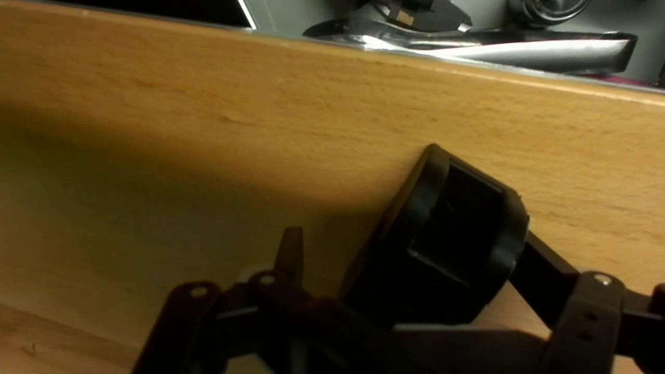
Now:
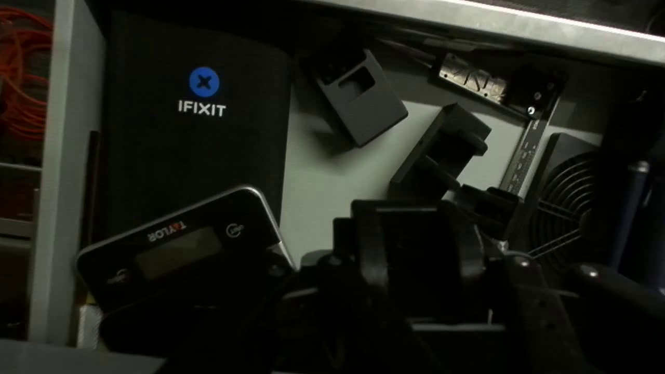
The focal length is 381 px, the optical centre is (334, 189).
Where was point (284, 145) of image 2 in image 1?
out of view
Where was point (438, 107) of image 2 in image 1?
out of view
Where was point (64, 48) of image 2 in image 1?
out of view
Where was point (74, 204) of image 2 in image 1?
out of view
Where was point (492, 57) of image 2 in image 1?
out of view
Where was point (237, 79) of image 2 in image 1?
out of view
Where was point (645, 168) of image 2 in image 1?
out of view
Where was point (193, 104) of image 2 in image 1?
out of view
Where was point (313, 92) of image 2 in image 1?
out of view
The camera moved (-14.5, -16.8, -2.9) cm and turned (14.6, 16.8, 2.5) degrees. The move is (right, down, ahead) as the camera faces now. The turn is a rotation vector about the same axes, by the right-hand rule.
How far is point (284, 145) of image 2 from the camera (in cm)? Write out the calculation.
Match in image 1: out of view, so can't triangulate
Depth by eye: about 30.4 cm
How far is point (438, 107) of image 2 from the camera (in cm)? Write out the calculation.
Match in image 1: out of view, so can't triangulate
Depth by eye: about 32.2 cm
